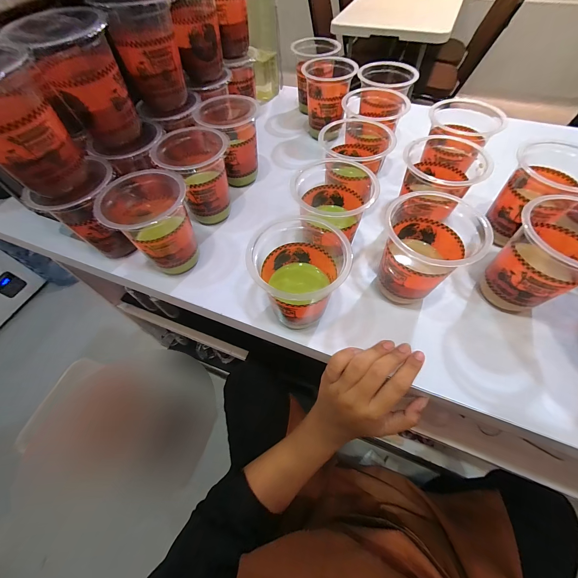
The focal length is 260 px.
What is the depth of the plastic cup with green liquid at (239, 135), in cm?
39.9
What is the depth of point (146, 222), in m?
0.274
